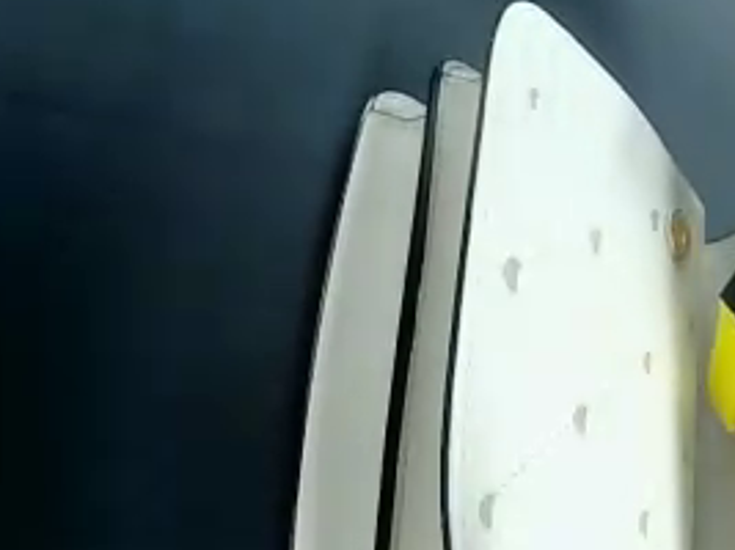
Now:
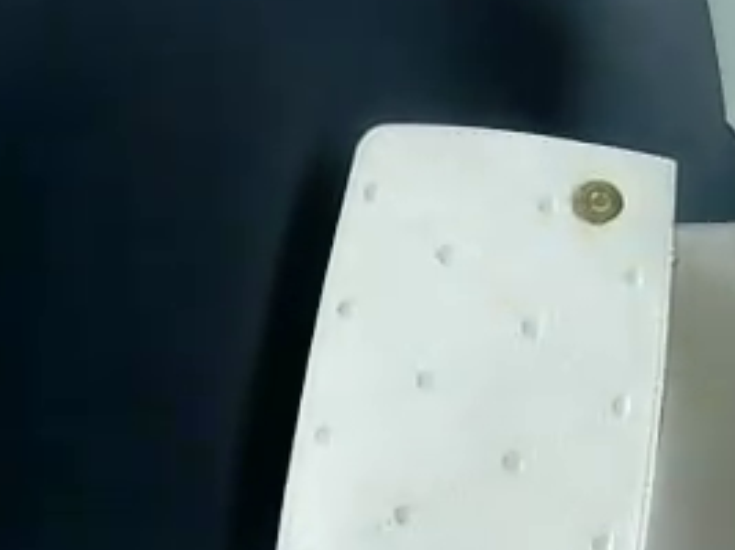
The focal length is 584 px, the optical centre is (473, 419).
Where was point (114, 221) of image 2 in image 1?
[165, 139]
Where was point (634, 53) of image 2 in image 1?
[714, 38]
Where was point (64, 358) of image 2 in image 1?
[77, 352]
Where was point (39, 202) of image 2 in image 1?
[48, 104]
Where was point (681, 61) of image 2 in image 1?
out of view
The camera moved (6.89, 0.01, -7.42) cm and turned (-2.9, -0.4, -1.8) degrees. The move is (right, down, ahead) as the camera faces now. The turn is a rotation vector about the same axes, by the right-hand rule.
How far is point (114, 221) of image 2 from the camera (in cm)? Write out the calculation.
Same point in image 1: (165, 139)
Lens distortion: too large to triangulate
Depth ≈ 19.0 cm
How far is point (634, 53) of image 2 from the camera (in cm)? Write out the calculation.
Same point in image 1: (714, 38)
Lens distortion: too large to triangulate
Depth ≈ 43.4 cm
